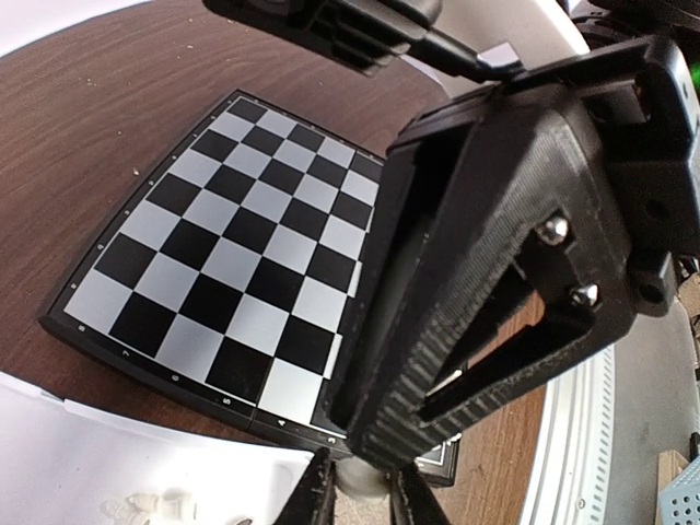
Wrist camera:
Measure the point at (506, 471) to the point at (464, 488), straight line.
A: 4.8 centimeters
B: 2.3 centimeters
A: 4.8 centimeters
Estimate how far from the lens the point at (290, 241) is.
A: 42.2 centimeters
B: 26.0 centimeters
B: 26.0 centimeters
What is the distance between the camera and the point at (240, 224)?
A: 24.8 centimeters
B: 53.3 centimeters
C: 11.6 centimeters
A: 24.8 centimeters
